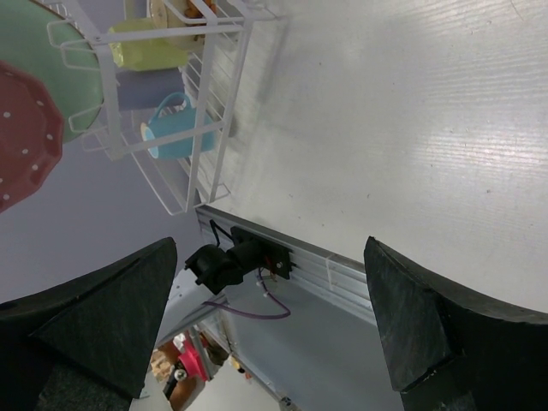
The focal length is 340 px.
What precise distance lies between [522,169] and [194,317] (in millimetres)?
893

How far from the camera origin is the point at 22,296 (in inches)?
28.01

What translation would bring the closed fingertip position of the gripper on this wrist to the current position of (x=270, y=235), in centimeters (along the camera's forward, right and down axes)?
(51.7, -1.6, 4.4)

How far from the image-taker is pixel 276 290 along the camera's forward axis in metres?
0.732

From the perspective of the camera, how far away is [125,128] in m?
0.755

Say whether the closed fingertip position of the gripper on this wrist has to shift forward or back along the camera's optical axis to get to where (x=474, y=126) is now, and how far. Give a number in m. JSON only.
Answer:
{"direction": "forward", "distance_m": 0.159}

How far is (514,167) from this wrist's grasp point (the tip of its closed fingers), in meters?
0.262

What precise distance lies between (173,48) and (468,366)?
61.0 cm

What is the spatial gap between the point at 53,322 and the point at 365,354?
0.576 meters

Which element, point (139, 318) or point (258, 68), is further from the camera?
point (258, 68)

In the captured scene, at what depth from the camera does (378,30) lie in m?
0.348

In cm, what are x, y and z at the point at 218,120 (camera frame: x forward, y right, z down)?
(66.5, -12.2, -16.4)

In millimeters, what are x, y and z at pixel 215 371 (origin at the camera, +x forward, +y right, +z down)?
(1586, -310, 794)

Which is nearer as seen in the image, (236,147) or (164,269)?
(164,269)

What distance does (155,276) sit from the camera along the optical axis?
0.125 meters

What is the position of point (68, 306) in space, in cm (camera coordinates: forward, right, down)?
(7.6, -4.9, 2.3)

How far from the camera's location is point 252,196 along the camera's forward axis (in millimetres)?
677

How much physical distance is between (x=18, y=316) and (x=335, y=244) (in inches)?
19.01

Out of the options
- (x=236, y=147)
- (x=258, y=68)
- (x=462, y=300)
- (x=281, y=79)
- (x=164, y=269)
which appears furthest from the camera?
(x=236, y=147)

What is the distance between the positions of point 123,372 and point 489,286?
36.8 cm

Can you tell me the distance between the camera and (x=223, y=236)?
2.770ft

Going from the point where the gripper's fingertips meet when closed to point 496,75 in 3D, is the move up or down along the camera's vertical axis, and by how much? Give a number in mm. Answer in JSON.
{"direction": "up", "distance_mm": 126}

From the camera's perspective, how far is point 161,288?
130 millimetres

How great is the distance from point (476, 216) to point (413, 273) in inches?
11.19

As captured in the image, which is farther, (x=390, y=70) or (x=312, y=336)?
(x=312, y=336)

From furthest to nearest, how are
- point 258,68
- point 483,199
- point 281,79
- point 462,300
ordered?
point 258,68
point 281,79
point 483,199
point 462,300

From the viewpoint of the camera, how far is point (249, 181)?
661 mm
